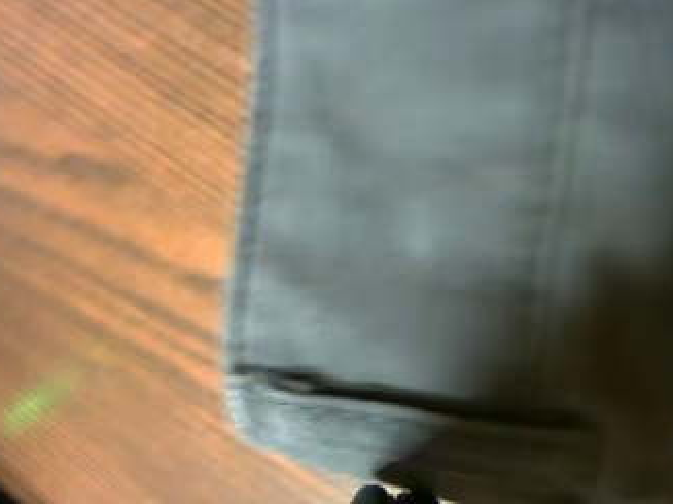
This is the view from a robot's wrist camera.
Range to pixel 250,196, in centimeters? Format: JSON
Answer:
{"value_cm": 12.6}
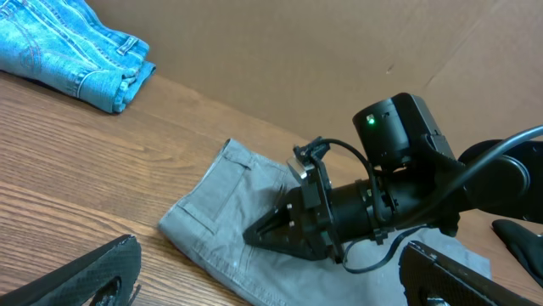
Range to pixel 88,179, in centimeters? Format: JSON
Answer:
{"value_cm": 28.7}
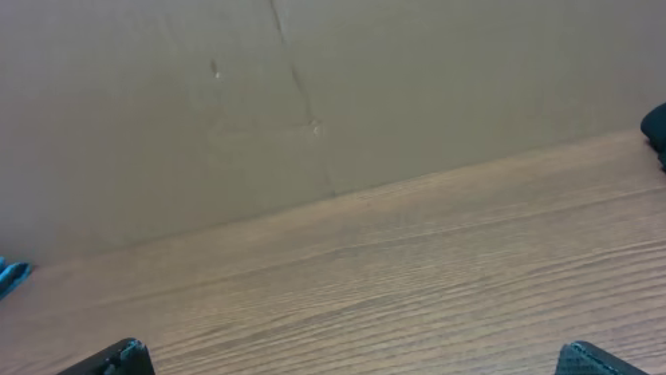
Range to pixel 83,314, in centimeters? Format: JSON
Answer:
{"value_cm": 55.7}
